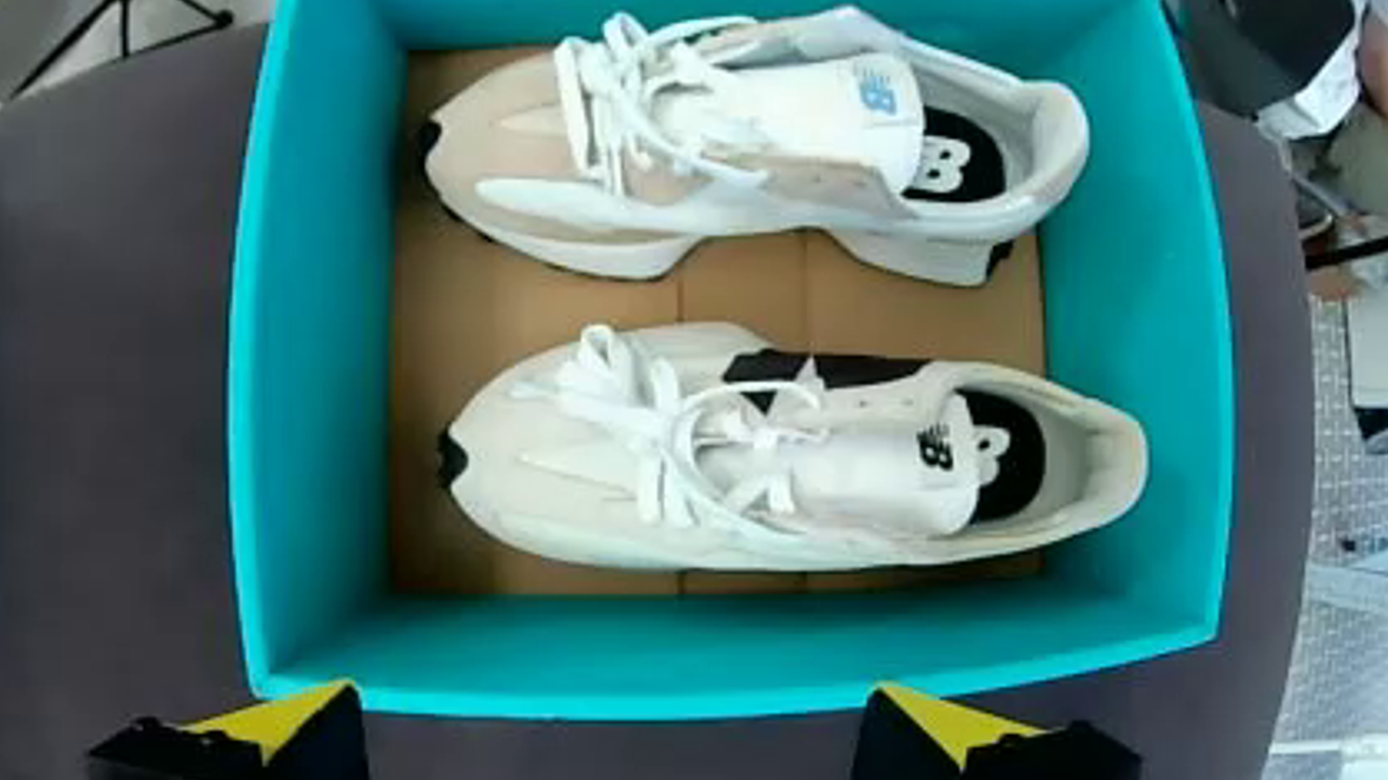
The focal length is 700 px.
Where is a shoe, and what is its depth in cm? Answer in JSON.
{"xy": [689, 446], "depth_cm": 24.8}
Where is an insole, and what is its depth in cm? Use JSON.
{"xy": [961, 180], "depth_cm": 28.7}
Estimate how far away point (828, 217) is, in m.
0.253
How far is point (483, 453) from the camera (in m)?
0.274
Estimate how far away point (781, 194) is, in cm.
24.1
